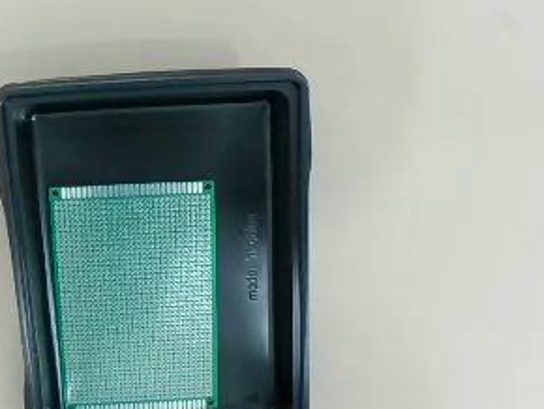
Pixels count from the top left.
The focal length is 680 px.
From the viewpoint of this photo, the spot at (96, 186) is 309 mm away.
Along the camera's viewing axis, the spot at (347, 297) is 351 mm out.
Relative to the camera, the spot at (353, 179) sits at a depth of 343 mm.
Measured point to point, the spot at (347, 297) and the spot at (353, 179) are 61 mm apart.
The actual distance between the spot at (96, 186) and the spot at (254, 363) is close to 120 mm.
The direct distance between the spot at (160, 139) and the spot at (186, 17) works out to 60 mm.
